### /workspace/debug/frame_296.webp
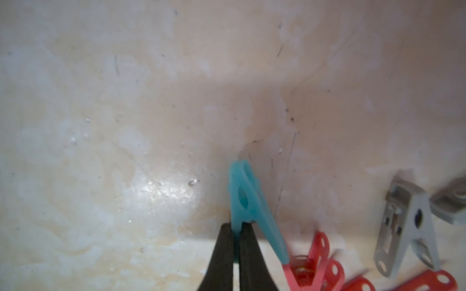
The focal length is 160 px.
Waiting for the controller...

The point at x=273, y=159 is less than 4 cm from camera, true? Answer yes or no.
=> No.
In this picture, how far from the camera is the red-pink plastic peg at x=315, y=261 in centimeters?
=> 10.4 cm.
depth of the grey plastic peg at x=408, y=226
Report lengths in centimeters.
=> 9.2 cm.
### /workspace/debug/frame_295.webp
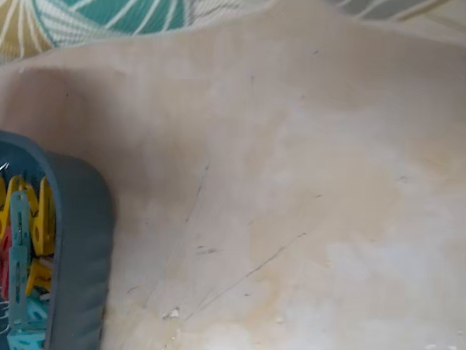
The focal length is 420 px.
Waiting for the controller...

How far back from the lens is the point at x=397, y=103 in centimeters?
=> 22.2 cm.
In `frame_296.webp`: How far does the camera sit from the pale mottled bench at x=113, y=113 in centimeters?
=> 8.8 cm.
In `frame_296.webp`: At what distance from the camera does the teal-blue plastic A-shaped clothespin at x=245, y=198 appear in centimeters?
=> 8.2 cm.
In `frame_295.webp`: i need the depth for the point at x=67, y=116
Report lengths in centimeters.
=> 30.2 cm.
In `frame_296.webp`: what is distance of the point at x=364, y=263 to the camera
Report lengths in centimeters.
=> 11.0 cm.
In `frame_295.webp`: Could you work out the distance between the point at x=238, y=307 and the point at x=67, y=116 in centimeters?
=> 17.9 cm.
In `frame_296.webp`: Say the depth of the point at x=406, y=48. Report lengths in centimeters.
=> 8.1 cm.
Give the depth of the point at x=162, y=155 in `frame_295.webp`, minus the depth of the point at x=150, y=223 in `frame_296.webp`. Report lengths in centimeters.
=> 16.7 cm.
